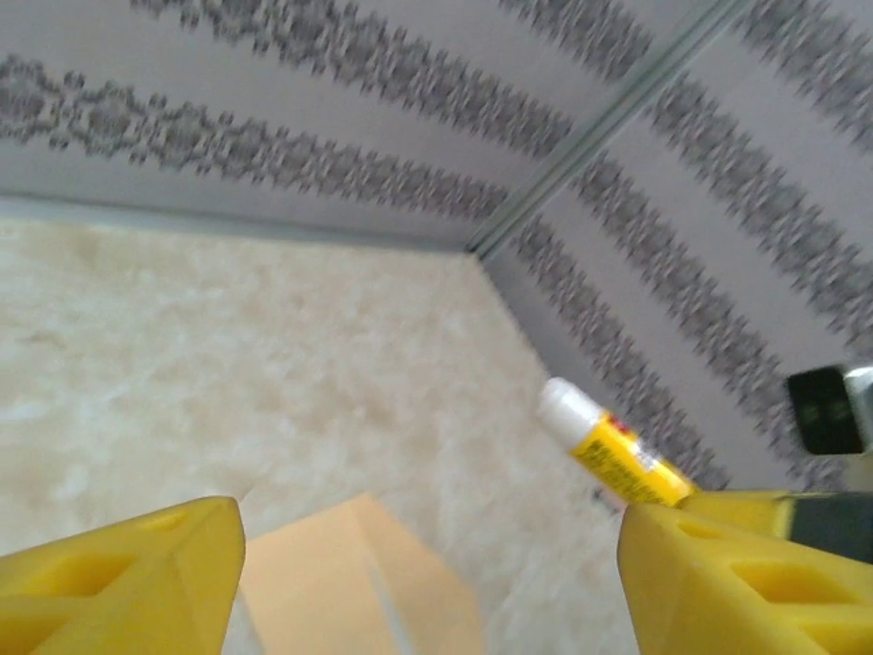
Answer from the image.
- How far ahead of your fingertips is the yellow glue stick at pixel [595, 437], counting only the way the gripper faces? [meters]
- 0.109 m
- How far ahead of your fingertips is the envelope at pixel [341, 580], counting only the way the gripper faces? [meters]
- 0.205 m
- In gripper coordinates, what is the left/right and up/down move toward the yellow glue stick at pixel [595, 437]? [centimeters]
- right by 6.7 cm / down by 6.3 cm
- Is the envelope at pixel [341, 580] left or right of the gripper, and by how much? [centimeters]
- left by 6.6 cm
